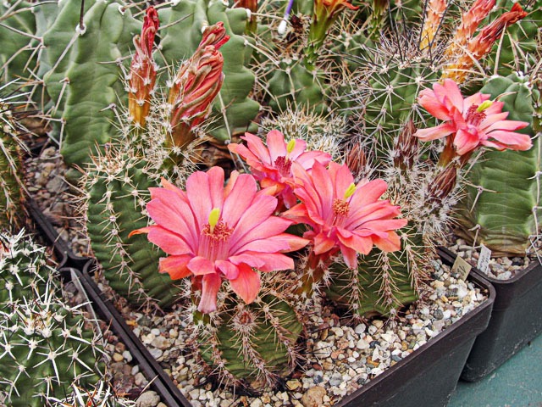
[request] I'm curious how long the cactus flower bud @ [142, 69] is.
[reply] 5.4 cm
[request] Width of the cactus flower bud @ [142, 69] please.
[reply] 1.2 cm
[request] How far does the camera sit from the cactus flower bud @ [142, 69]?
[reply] 39.4 cm
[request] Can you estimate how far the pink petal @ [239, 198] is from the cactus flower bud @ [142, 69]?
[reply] 10.1 cm
